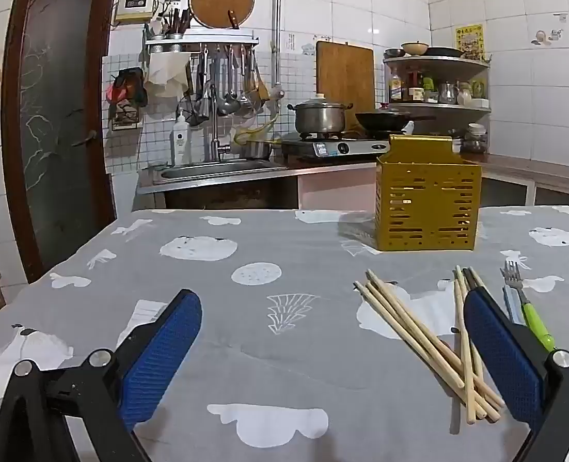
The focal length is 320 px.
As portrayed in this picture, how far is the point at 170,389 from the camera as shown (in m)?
0.209

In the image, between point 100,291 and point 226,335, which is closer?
point 226,335

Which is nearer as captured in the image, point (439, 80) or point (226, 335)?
point (226, 335)

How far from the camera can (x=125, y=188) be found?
1489 millimetres

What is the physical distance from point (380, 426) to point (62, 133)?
175.3cm

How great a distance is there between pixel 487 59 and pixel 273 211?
80.16 inches

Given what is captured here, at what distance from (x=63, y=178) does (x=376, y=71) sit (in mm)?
2012

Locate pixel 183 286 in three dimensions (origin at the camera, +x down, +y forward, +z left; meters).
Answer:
(0.066, 0.362, 0.120)

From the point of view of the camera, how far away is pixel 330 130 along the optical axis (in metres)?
1.439

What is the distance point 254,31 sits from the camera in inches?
59.28

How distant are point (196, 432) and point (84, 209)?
1.631m

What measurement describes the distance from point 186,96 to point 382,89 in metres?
1.288

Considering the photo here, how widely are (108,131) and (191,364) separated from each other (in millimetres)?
1516

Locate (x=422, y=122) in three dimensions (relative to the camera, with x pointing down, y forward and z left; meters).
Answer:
(-0.786, 2.061, -0.989)

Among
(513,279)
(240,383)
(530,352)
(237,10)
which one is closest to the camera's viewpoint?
(530,352)

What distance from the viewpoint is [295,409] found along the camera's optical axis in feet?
0.637

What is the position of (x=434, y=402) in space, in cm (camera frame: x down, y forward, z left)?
(12.3, 18.2, -9.9)

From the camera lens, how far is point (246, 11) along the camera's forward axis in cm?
143.3

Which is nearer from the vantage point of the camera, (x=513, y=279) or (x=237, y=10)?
(x=513, y=279)

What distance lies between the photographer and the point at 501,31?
4.714 feet

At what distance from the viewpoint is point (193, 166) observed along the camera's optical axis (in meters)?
1.403

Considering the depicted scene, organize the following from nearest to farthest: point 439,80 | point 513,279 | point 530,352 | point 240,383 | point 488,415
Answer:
point 530,352 < point 488,415 < point 240,383 < point 513,279 < point 439,80

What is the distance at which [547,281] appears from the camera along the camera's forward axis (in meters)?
0.295
